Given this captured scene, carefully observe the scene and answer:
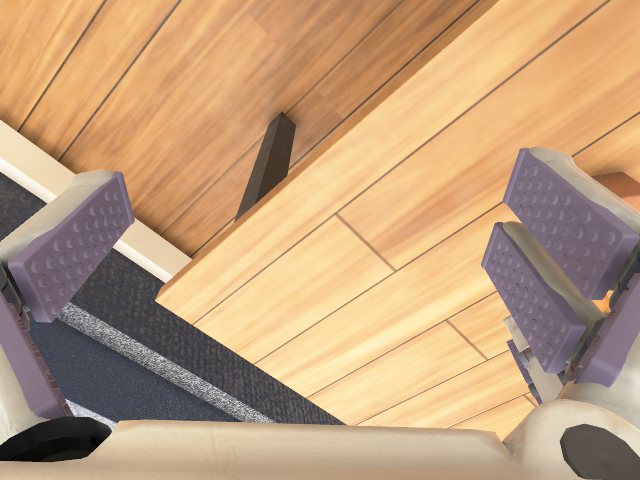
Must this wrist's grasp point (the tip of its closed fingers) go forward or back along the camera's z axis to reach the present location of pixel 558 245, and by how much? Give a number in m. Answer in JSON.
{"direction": "back", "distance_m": 0.032}

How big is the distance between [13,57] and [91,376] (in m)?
0.90

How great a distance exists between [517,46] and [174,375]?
1.20 metres

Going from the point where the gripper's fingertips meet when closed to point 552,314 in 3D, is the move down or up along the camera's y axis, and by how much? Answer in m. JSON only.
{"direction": "down", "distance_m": 0.031}

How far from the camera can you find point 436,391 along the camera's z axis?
66.5 cm

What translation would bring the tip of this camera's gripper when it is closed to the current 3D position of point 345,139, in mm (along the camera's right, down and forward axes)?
(29, -95, 291)

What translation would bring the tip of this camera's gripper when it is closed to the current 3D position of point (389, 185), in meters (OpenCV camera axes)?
(0.081, -0.050, 0.321)

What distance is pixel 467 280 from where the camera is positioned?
529mm

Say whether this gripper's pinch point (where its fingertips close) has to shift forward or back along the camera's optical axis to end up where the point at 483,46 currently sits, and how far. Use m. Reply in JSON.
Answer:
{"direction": "forward", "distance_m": 0.240}

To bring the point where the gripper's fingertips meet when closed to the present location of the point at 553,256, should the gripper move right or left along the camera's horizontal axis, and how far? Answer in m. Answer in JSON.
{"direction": "right", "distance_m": 0.061}

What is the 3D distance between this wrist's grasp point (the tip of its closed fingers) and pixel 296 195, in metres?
0.33

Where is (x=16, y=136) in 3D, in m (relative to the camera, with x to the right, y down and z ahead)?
(-0.885, -0.302, 1.154)

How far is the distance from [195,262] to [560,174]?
482 millimetres

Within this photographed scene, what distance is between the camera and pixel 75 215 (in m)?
0.10

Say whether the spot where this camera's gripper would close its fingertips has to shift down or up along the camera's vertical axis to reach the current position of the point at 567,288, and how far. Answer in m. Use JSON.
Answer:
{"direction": "down", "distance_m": 0.025}

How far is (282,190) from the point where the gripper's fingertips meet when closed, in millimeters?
331

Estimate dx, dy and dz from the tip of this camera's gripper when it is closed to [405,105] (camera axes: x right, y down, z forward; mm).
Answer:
(88, -124, 270)

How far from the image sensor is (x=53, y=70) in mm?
1117

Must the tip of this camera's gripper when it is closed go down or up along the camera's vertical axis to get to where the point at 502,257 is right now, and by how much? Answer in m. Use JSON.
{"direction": "down", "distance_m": 0.018}

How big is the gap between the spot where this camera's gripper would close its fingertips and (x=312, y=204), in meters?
0.34
